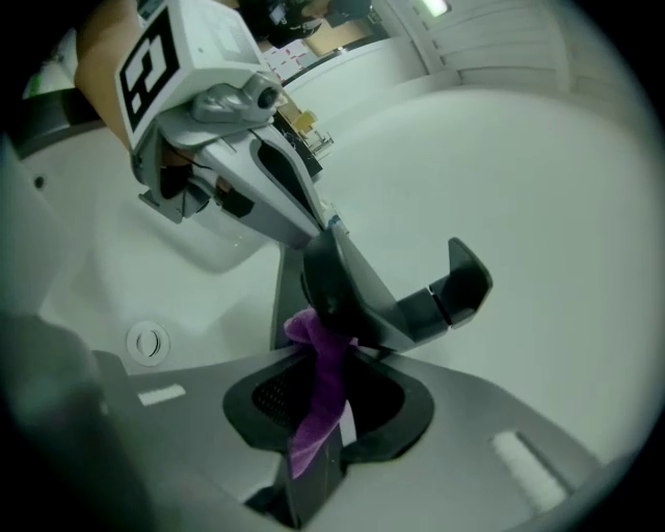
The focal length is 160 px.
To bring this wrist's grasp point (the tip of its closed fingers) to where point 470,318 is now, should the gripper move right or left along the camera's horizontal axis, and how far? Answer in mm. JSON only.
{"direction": "right", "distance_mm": 118}

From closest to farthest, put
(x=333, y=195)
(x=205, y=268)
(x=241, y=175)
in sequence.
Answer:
(x=241, y=175) → (x=205, y=268) → (x=333, y=195)

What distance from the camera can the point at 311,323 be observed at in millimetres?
106

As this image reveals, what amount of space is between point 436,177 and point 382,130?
751 mm

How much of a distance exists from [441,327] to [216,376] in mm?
146

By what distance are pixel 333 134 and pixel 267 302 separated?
1.803 m

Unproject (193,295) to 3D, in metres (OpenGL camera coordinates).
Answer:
(-0.217, -0.048, -0.194)

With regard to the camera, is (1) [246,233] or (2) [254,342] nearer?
(2) [254,342]

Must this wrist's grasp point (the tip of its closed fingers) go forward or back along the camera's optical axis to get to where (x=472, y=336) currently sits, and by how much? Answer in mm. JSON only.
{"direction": "forward", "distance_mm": 27}

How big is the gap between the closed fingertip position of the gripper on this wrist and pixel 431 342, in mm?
137

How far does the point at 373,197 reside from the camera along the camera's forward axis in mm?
386

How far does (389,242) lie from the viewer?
279 mm

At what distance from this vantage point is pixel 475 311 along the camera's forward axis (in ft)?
0.292

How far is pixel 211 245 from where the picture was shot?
0.237m

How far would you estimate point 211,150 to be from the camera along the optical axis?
59 mm

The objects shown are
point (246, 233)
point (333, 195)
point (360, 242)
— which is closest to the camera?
point (246, 233)

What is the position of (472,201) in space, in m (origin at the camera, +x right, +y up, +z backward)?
(0.252, 0.116, -0.219)

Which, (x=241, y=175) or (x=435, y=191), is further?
(x=435, y=191)

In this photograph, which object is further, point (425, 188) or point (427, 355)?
point (425, 188)

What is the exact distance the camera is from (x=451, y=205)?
242 millimetres

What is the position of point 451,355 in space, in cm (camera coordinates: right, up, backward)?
(13.0, -10.1, -13.6)

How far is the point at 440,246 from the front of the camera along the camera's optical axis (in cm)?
21.6

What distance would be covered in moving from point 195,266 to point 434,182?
50.5cm

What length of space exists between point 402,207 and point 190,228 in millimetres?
418

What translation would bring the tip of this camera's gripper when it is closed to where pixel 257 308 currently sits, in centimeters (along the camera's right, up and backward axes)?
(-10.4, -1.0, -10.4)

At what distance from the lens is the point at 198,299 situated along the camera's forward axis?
19.7 cm

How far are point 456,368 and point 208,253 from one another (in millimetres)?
392
